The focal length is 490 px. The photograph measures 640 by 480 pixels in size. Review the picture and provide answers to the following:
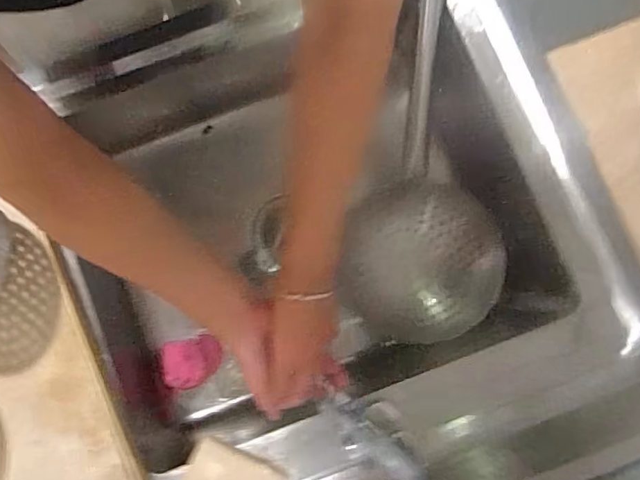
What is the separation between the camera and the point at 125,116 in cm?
59.2

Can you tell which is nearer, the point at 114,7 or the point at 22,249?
the point at 22,249

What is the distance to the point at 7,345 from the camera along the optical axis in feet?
1.56

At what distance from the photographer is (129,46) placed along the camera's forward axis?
1.818 ft

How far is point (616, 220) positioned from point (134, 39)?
58.5 centimetres

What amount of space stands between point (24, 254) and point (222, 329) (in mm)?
234

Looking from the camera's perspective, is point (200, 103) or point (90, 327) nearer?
point (90, 327)

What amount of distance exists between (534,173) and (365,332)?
0.943 ft

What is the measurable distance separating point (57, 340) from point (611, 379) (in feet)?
1.91

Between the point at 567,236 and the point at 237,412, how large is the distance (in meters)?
0.46

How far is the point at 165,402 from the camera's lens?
0.64m

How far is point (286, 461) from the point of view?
513mm

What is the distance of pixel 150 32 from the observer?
560 millimetres

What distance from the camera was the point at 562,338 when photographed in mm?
581

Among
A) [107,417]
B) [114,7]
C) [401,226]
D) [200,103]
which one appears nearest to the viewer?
[107,417]

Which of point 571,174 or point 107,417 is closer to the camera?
point 107,417

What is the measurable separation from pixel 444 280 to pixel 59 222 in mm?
515

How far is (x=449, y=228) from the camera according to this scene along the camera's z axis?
28.19 inches

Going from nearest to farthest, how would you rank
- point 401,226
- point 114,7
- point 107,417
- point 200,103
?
point 107,417, point 114,7, point 200,103, point 401,226

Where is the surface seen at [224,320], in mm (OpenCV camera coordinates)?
(-89, 72, 433)

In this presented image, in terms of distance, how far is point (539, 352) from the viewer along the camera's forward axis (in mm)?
581

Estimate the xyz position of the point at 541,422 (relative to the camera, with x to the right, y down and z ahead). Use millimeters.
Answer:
(229, 193, 559)

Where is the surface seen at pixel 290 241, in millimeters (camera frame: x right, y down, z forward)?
(-29, 1, 436)
